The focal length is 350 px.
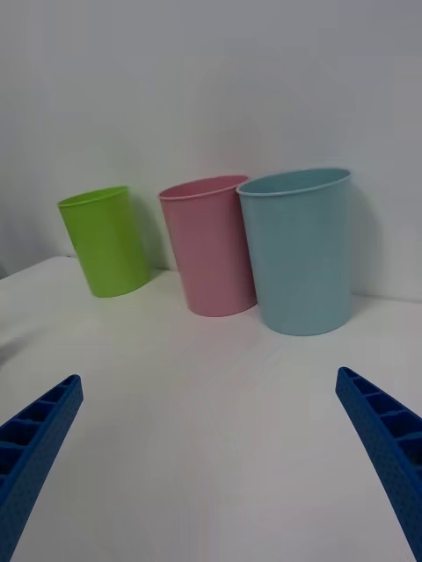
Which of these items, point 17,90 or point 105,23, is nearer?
point 105,23

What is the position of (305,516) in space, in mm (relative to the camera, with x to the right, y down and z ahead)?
(86, 205, 299)

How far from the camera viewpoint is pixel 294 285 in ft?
1.562

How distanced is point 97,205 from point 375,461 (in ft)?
2.171

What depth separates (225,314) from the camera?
0.614 meters

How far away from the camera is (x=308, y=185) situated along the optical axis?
523 mm

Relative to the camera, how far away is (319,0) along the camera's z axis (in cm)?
40.7

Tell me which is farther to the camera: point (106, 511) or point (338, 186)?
point (338, 186)

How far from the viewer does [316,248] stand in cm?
44.0

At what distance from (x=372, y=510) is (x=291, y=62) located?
0.525 metres

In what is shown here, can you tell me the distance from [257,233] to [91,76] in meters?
0.509

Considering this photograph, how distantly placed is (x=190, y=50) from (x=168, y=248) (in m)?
0.415

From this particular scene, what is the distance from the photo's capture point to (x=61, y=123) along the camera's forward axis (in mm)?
812

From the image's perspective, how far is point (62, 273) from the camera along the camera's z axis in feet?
3.188

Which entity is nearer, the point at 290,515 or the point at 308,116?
the point at 290,515

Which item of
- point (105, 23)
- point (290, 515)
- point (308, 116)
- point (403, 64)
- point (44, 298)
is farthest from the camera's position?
point (44, 298)

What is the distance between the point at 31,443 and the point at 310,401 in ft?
1.157

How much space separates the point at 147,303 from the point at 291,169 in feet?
1.261

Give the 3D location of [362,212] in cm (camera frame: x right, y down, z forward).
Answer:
(22.9, -10.5, 50.8)

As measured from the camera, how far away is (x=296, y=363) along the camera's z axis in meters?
0.467

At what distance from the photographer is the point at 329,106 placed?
46.2 cm

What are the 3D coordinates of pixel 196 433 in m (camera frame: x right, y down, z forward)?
(-0.013, 0.174, 0.400)

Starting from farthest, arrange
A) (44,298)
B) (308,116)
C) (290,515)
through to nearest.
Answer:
(44,298)
(308,116)
(290,515)
